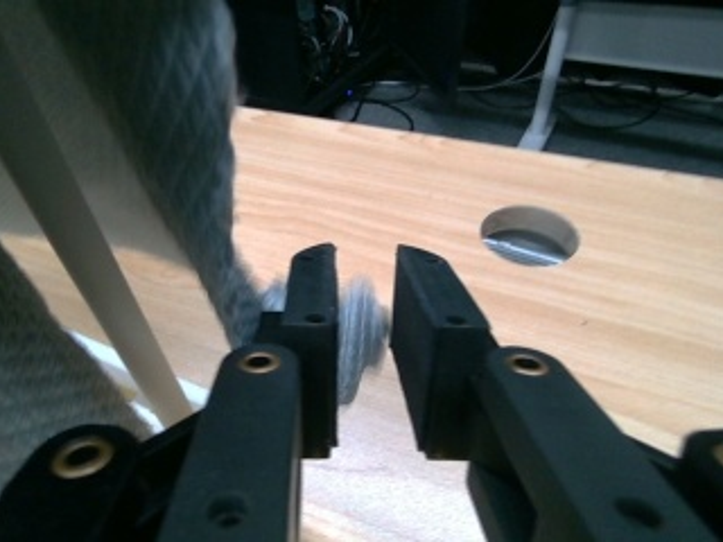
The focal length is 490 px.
**checking depth order, pixel column 441, row 172 or pixel column 543, row 335 nearer the camera? Tell me briefly.**
Pixel column 543, row 335 is nearer the lens.

**how far is it pixel column 260, row 37 to pixel column 441, row 172
Round it. Tell me briefly.**
~1.19 m

**From the camera, how far is pixel column 324, row 89? Round it. Tell me briefly.**
It's 1.58 m away.

**Estimate the distance between the camera and pixel column 179, row 290. Round it. Tell me briefly.**
Somewhere near 0.25 m.

**Say the depth of pixel column 443, row 141. Round it. Tell me briefly.**
0.34 m from the camera.

**Is pixel column 364, row 141 more in the foreground than pixel column 260, row 37? Return a boolean.**
true

**In the actual world, pixel column 364, row 141 is how far from pixel column 179, row 290? Round it. Tell me briefly.**
It's about 0.17 m.

**If I drew a straight line from pixel column 324, row 89 to pixel column 443, row 141, how long would it be? Round it. Tell me briefly.**
Around 1.35 m.

